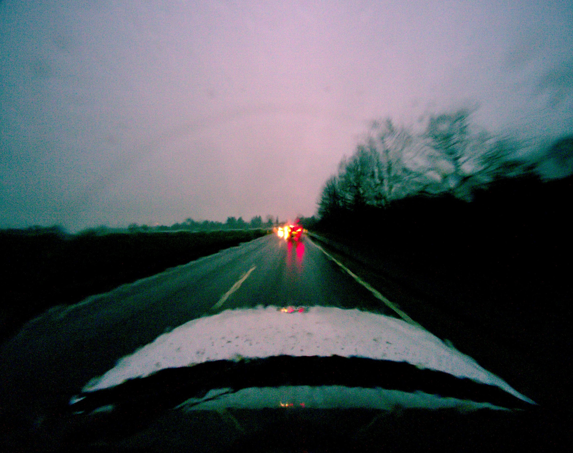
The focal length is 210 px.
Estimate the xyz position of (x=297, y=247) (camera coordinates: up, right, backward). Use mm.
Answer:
(-2452, 721, -23651)

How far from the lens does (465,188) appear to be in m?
11.2

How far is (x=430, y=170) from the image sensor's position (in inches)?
705

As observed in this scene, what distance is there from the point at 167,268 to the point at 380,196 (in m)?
17.7

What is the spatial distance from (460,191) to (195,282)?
44.2 ft

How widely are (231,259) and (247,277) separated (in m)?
3.92

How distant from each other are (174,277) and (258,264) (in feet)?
9.71

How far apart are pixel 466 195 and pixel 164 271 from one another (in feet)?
46.8

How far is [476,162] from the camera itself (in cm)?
1331

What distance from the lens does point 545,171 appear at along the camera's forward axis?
27.4ft

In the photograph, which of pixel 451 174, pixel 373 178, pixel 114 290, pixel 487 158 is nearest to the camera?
pixel 114 290

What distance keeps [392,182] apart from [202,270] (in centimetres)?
1982

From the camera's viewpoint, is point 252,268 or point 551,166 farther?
point 551,166

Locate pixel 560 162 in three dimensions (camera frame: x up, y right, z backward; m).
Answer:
(2.38, 10.38, -8.24)

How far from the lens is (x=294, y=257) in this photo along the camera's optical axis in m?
23.4

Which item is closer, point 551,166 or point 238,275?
point 238,275

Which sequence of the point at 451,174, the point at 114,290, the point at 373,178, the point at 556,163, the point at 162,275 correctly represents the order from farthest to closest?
1. the point at 373,178
2. the point at 451,174
3. the point at 556,163
4. the point at 162,275
5. the point at 114,290

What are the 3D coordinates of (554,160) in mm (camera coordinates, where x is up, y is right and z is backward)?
(2445, 10189, -8271)

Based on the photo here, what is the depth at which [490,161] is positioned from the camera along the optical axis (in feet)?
39.4

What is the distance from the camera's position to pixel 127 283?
6686 mm

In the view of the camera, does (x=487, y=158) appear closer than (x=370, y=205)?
Yes

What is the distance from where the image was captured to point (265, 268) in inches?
312

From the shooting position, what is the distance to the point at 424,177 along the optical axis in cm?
1494
